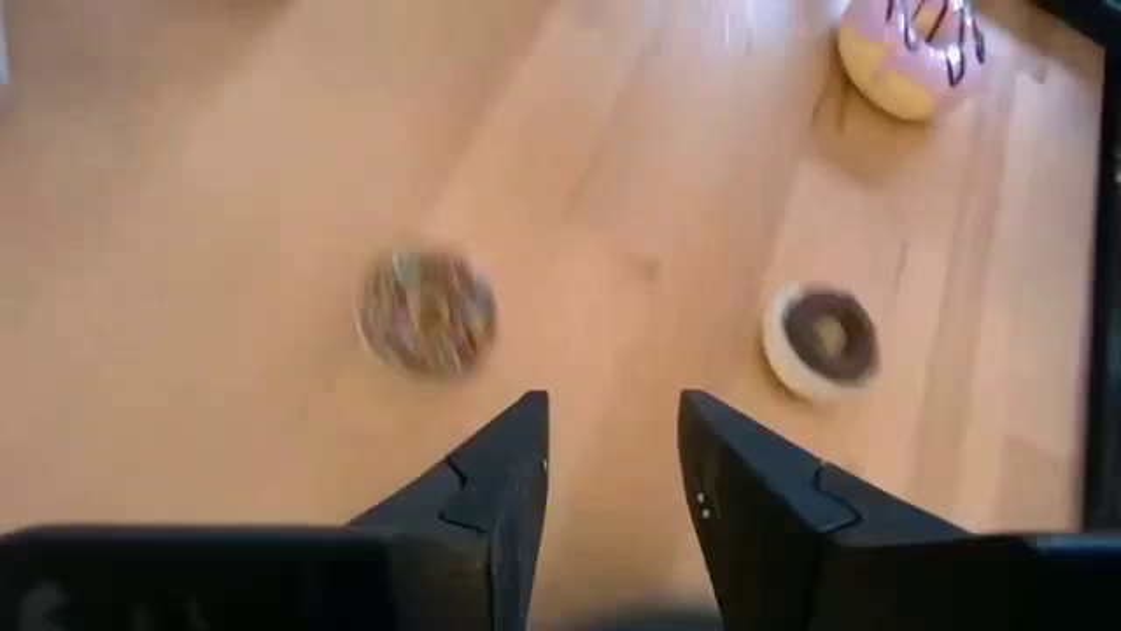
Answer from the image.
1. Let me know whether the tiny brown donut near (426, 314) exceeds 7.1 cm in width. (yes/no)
No
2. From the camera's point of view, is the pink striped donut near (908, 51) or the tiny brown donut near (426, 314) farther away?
pink striped donut
